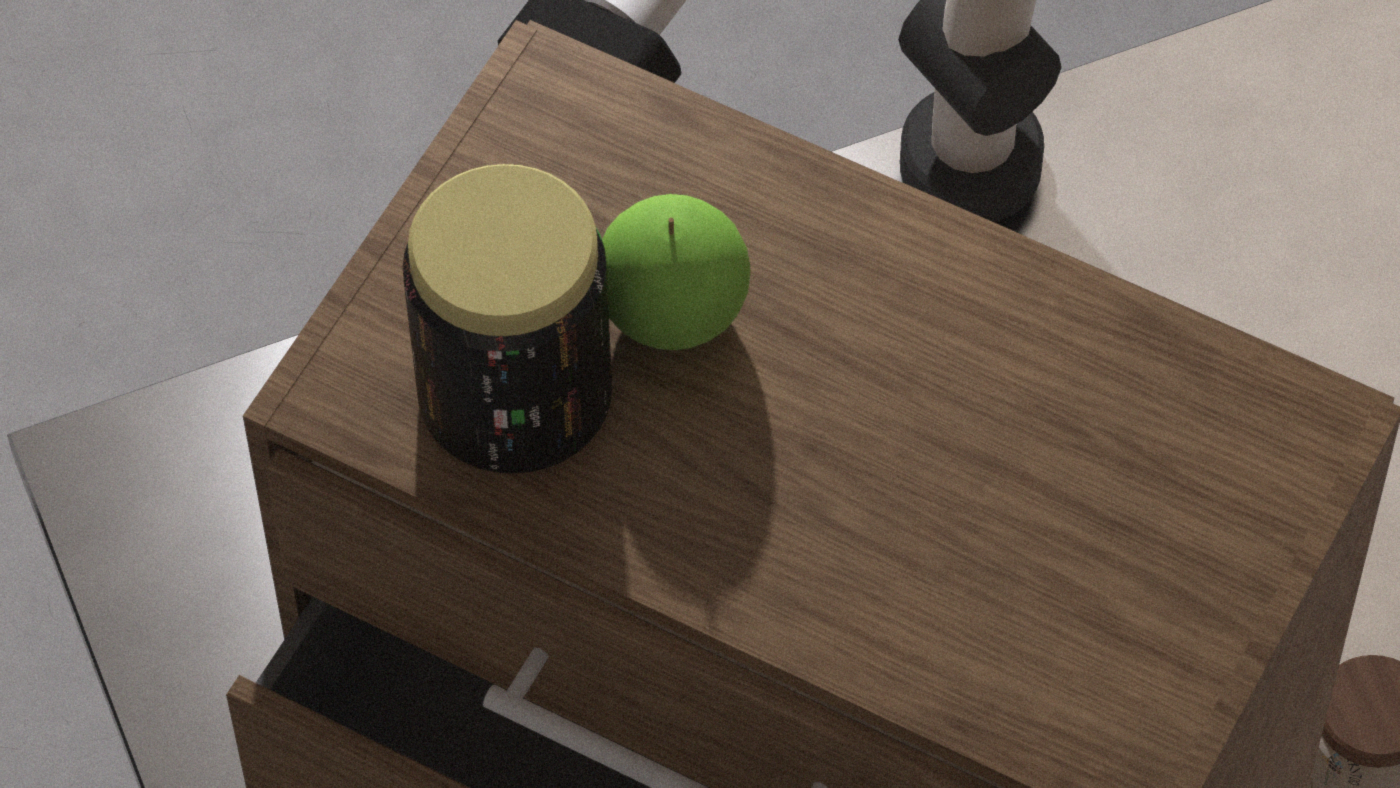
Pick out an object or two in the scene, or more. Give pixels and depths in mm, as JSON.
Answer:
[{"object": "jar", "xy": [508, 318], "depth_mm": 1855}]

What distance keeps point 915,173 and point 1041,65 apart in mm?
132

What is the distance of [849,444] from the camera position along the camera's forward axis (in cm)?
197.0

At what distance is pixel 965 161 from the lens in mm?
2763

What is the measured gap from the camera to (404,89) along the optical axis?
385.3 cm

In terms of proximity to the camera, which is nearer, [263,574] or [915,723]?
[915,723]

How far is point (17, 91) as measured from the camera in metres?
3.855

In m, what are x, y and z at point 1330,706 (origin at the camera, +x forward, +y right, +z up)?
(2.475, 0.356, -0.177)

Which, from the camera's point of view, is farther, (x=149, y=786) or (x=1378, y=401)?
(x=149, y=786)

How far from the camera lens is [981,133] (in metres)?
2.702

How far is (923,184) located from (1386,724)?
504mm

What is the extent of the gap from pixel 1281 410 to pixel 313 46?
201.9 cm

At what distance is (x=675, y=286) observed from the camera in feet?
6.385

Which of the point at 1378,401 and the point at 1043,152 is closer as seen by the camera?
the point at 1378,401

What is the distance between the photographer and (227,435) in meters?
2.716

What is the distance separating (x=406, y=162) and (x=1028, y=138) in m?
1.128

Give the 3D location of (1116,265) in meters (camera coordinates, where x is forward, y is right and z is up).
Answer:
(2.776, 0.264, 0.081)

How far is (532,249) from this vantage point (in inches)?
73.70
